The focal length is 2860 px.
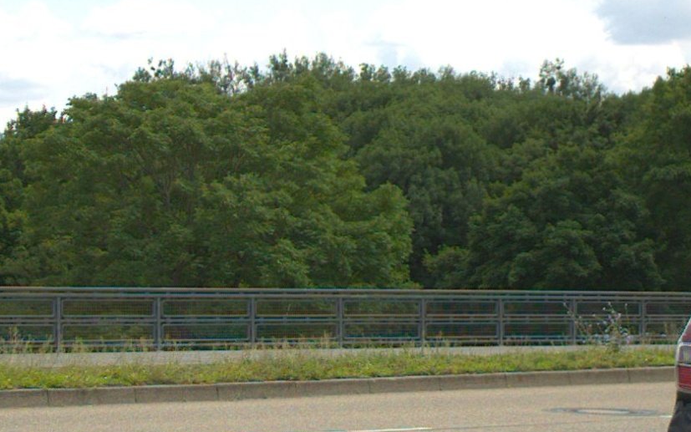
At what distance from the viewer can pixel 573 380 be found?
2860 centimetres

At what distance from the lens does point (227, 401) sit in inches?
983

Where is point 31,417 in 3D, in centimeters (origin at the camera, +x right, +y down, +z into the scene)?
(-246, 157, 2234)

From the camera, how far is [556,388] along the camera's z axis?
1101 inches

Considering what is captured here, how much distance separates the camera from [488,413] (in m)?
24.1

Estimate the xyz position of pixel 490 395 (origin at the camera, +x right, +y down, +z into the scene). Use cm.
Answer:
(135, 165, 2660)

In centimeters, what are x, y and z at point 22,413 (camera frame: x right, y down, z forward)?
(-255, 155, 2250)

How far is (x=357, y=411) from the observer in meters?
24.0

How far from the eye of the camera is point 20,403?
76.2 feet

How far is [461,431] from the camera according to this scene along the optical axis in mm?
21663

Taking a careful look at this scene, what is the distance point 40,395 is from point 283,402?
8.25ft

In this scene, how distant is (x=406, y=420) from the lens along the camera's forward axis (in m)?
22.8

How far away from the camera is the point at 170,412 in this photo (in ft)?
75.6
